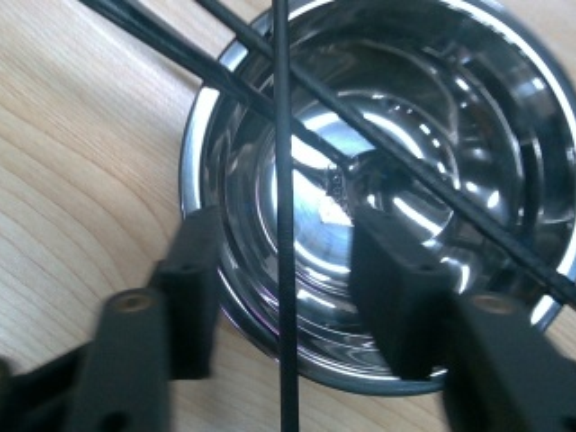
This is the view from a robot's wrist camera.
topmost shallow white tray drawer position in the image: can't see any topmost shallow white tray drawer
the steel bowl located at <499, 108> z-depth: 15.1 centimetres
